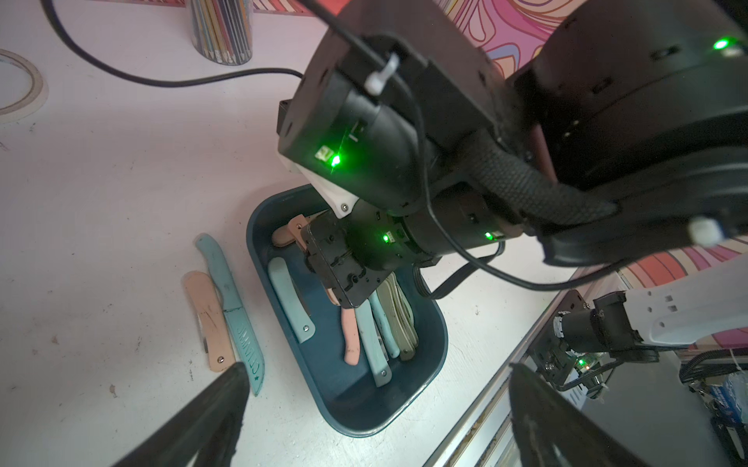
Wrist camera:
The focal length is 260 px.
**Need the left-right offset of the teal knife at pixel (235, 313) wrt the fingertips. Measure in mm. Just the number. Use signs: + is left.**
144

**how far forward must the claw go to be level with the teal knife at pixel (235, 313)
Measure in mm. Just the number.**
142

